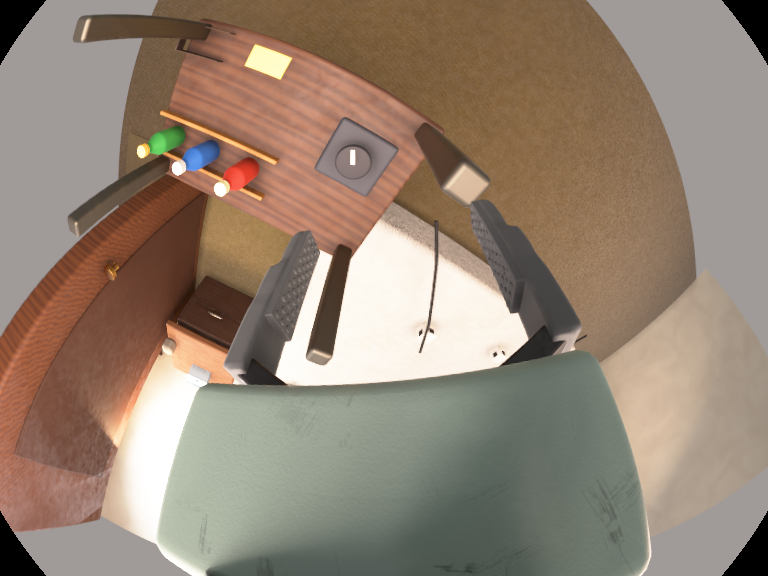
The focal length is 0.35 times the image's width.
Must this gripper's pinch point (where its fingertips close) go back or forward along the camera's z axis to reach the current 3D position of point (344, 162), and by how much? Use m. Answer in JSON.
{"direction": "forward", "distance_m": 0.331}

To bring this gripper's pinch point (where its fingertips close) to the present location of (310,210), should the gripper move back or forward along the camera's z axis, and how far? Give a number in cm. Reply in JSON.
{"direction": "forward", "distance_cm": 44.3}

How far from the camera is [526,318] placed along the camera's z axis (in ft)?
0.254

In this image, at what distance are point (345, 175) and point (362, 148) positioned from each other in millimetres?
63

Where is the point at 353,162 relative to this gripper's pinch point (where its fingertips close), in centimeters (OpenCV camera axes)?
(-6.0, -20.3, 32.7)

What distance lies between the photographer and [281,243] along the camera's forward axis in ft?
5.112

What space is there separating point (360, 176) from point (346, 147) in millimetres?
64

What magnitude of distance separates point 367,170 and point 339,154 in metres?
0.062

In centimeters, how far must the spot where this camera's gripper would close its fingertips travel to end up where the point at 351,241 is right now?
51.1

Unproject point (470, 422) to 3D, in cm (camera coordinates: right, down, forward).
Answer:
(1.3, 2.0, 3.4)

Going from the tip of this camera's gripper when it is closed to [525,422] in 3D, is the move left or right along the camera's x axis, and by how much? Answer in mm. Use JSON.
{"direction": "right", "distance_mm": 17}

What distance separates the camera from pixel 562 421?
30 mm

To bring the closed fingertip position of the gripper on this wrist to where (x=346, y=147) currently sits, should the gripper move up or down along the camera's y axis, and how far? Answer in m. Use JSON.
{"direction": "up", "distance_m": 0.228}

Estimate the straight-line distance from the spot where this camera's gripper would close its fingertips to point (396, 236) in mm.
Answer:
1035

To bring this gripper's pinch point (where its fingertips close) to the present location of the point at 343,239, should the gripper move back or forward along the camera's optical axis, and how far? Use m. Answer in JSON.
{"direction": "forward", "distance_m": 0.494}

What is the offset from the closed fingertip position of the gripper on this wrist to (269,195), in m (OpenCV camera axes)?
(-0.264, -0.180, 0.415)

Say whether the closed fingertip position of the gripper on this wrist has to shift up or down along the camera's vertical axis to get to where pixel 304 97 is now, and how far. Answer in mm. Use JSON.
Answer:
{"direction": "up", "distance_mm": 334}

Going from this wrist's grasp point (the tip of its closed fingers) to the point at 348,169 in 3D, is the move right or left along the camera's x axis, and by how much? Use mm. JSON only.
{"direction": "left", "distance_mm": 71}

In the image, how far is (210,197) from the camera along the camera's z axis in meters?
1.325

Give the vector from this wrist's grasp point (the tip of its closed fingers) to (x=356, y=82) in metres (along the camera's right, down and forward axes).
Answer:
(-0.054, -0.348, 0.259)
